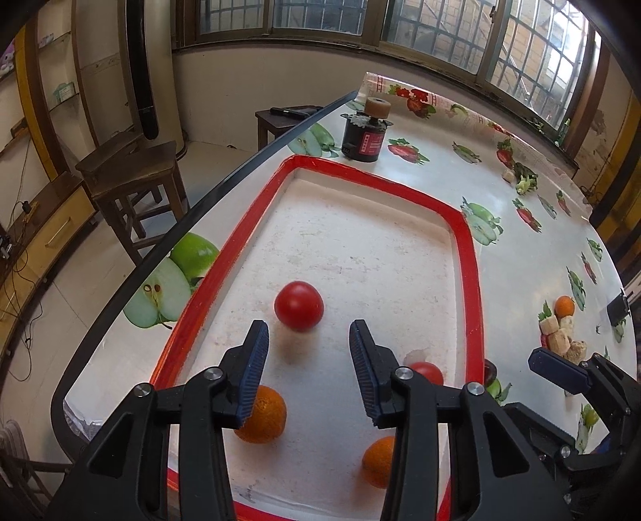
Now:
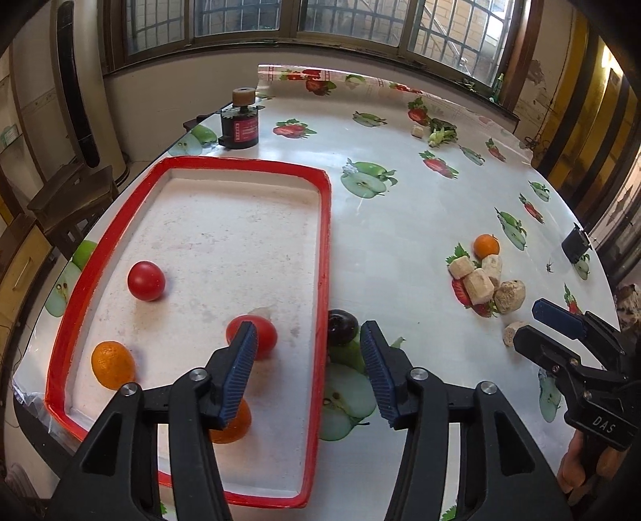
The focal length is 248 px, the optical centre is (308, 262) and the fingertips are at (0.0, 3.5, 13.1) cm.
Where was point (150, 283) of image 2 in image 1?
[307, 310]
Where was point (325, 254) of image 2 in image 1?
[477, 303]
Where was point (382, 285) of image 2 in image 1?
[500, 335]
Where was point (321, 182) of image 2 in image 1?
[459, 224]
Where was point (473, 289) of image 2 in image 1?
[556, 345]
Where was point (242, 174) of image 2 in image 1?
[382, 196]
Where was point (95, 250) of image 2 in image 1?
[220, 255]
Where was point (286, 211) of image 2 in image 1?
[427, 247]
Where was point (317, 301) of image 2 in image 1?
[467, 349]
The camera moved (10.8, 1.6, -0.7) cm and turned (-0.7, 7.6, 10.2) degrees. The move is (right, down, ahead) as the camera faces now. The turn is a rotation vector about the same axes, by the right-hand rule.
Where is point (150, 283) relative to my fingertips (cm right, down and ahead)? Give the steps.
Match in image 1: (307, 310)
Lens distortion: too large to triangulate
Depth by eye: about 16.1 cm
Right of the camera: about -12.1 cm
Down from the camera: about 1.6 cm
From the fingertips = (right, down, depth) - fingertips = (-12.1, 1.6, 16.1) - (0.0, 3.5, 13.1) = (-12.1, -1.9, 3.0) cm
Is that point where the fingertips would close? no
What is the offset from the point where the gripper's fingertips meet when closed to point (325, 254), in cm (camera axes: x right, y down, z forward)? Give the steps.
Match in image 1: (477, 303)
Lens distortion: too large to triangulate
Depth by eye: about 19.4 cm
Right of the camera = (x - centre x) * depth / focal length = (325 - 308) * 19.4 / 248 = 1.3 cm
Down from the camera = (y - centre y) * depth / focal length = (254 - 262) * 19.4 / 248 = -0.6 cm
From the fingertips = (right, down, depth) - fingertips = (1.3, -0.6, 19.4) - (0.0, 3.5, 13.1) = (1.3, -4.1, 6.3) cm
Is that point where the fingertips would close? no
